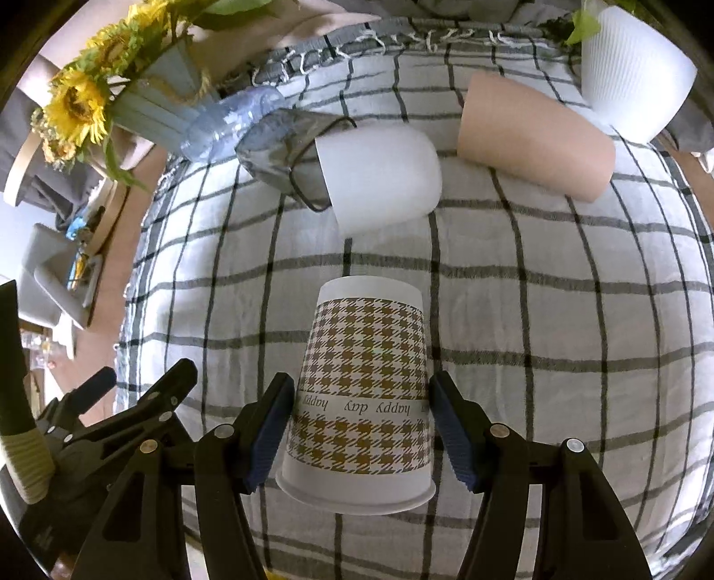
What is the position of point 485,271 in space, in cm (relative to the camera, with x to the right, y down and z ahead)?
(7.7, -2.1, 15.6)

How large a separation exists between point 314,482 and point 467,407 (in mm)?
59

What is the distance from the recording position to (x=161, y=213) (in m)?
0.282

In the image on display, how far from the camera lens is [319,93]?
0.253 metres

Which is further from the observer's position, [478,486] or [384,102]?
[384,102]

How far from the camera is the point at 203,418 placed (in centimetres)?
18.6

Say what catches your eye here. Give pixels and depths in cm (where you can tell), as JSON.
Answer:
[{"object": "white ribbed pot", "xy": [634, 72]}, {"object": "checked cloth", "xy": [536, 312], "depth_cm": 14.2}, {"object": "sunflower vase", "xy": [147, 103]}, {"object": "houndstooth paper cup", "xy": [364, 393], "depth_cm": 9.4}]

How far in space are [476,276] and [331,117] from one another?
0.473ft

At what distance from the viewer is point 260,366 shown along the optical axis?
0.598 ft

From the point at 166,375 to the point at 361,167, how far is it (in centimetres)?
15.3

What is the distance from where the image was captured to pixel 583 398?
4.69 inches

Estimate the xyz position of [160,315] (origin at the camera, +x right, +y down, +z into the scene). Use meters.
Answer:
(-0.205, 0.010, 0.229)

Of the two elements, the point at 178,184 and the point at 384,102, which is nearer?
the point at 384,102

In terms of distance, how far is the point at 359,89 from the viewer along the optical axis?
236 millimetres

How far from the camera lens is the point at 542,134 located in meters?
0.115

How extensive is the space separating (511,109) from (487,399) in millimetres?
174

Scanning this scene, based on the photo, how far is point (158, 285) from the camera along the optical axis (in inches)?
9.47

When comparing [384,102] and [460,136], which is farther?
[384,102]
